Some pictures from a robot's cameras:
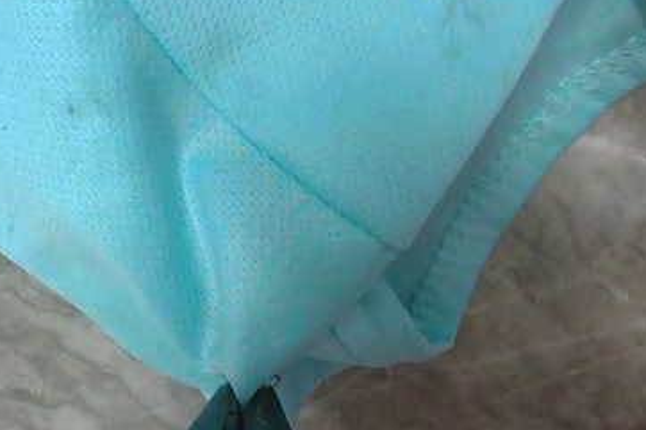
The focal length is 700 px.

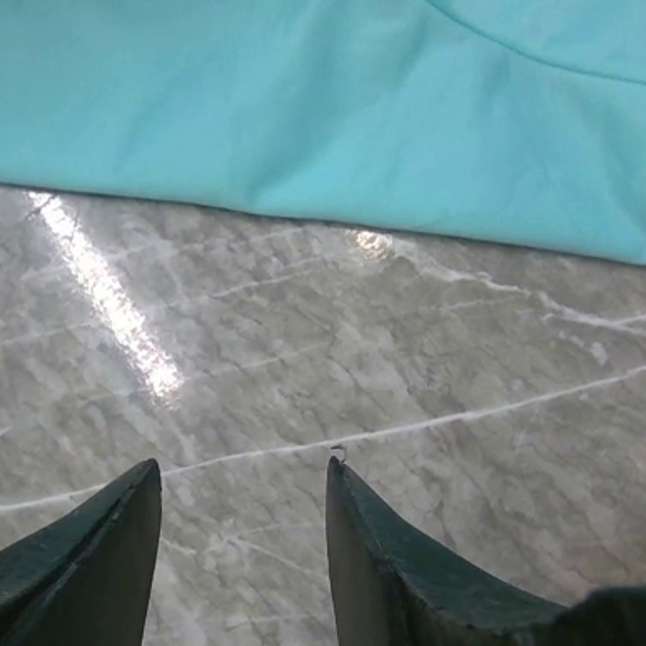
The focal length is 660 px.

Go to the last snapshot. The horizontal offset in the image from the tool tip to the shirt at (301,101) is 2.0 centimetres right.
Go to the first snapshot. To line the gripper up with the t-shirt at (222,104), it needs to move 0.4 centimetres left.
